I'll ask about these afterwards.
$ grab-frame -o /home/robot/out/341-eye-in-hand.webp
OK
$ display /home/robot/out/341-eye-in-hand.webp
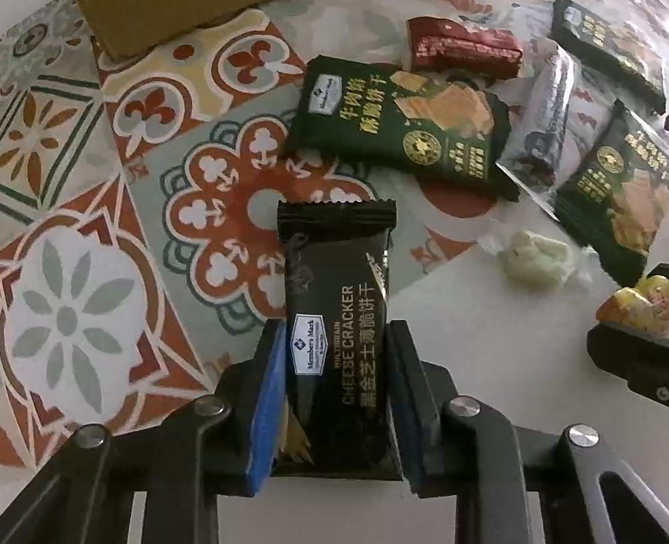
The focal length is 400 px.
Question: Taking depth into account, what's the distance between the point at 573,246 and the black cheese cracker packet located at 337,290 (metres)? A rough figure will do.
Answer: It comes to 0.10m.

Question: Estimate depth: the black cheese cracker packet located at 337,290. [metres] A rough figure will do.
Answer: About 0.12m.

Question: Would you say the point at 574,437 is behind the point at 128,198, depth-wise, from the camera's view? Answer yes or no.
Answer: No.

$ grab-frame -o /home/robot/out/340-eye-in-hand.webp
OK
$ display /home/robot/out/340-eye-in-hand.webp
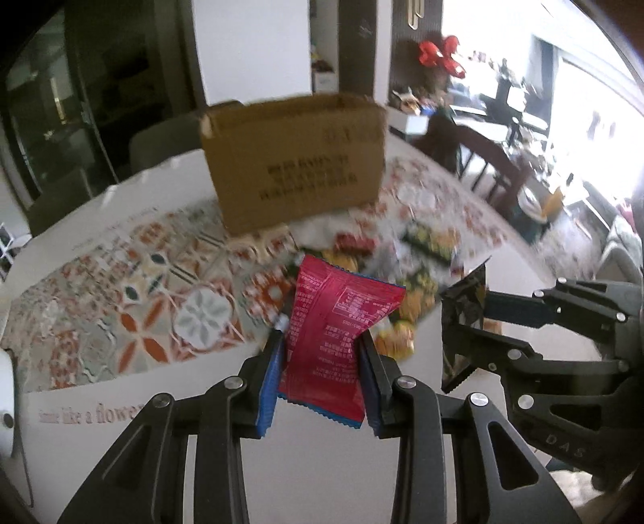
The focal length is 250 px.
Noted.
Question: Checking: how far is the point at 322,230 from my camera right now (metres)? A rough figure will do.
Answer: 0.33m, roughly.

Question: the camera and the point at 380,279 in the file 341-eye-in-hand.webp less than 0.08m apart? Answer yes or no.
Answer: No.

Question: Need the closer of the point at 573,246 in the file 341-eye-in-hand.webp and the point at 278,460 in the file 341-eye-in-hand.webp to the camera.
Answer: The point at 278,460 in the file 341-eye-in-hand.webp is nearer.

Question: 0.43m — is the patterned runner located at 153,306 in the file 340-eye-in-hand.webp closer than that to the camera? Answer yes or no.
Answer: Yes.

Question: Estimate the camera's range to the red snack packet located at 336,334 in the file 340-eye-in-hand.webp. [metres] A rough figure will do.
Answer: The camera is 0.11m from the red snack packet located at 336,334 in the file 340-eye-in-hand.webp.

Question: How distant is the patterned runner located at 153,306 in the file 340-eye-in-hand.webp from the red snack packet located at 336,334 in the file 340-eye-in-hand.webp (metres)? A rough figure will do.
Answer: roughly 0.27m

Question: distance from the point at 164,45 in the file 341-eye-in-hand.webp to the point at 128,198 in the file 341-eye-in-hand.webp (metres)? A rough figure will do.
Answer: Roughly 0.09m.

